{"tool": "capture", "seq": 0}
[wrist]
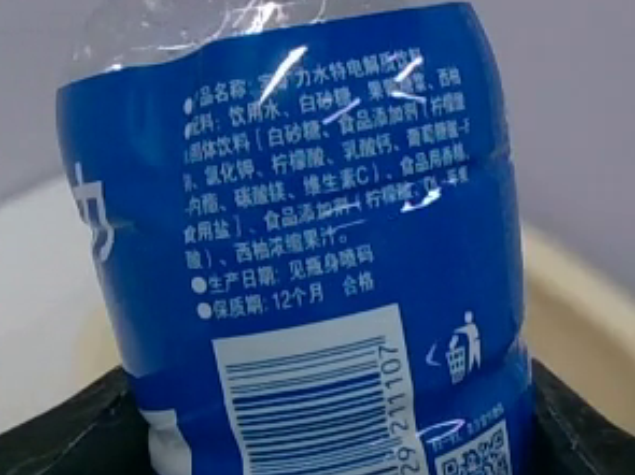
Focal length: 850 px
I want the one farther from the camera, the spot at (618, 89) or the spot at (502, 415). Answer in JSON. {"result": "spot at (618, 89)"}
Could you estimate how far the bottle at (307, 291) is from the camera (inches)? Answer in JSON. {"result_in": 3.8}
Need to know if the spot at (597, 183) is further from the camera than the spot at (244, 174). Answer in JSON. {"result": true}
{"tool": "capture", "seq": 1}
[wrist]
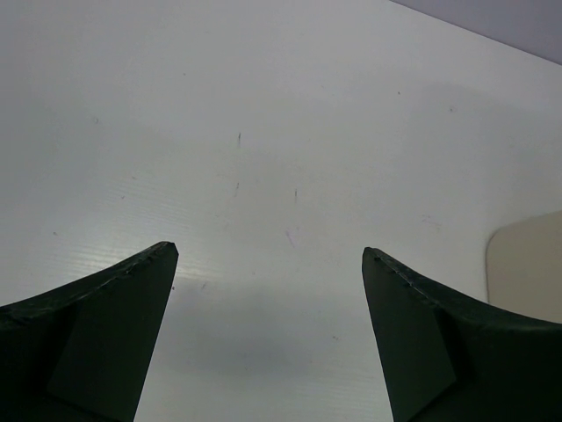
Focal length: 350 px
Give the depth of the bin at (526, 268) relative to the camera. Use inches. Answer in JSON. {"result_in": 14.4}
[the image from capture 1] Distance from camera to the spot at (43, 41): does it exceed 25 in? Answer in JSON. {"result": false}
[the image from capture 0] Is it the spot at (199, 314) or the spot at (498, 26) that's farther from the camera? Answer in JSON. {"result": "spot at (498, 26)"}
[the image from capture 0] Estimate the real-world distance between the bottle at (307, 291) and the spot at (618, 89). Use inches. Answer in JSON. {"result_in": 25.4}
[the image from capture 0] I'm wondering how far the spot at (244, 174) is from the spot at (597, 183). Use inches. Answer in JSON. {"result_in": 26.9}
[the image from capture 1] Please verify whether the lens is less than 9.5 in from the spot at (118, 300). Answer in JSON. {"result": true}
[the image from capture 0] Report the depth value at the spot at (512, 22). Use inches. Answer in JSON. {"result_in": 28.2}
